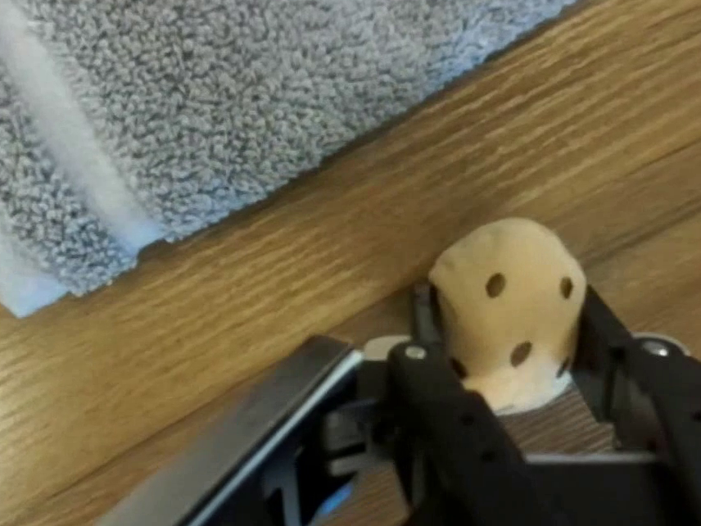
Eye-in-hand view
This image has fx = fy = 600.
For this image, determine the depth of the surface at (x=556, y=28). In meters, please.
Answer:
0.157m
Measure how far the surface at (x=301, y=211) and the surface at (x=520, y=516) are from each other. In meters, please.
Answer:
0.111m
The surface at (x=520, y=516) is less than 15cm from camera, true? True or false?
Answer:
True
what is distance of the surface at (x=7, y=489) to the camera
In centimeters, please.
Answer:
18.9cm
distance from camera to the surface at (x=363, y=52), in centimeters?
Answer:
14.9cm
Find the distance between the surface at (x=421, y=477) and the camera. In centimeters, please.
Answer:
10.1cm
